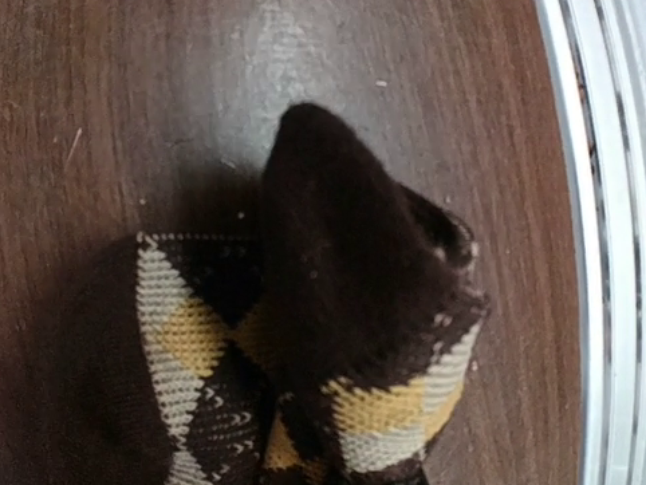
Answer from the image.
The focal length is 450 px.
Q1. How far away does the surface at column 465, row 82 sit from the point where this was shot? Use meters. Just the number.
A1. 0.122

Q2. Would you say the surface at column 195, row 460 or the surface at column 436, row 119 is farther from the camera?
A2. surface at column 436, row 119

Q3. Could you estimate how far the surface at column 240, row 449 is from the camera? Use meters. Just the number.
A3. 0.087

Q4. Distance of the surface at column 464, row 115 from the lens? Use meters. Just the number.
A4. 0.122

Q5. Say the depth of the surface at column 629, row 90. Use meters. Just the number.
A5. 0.160

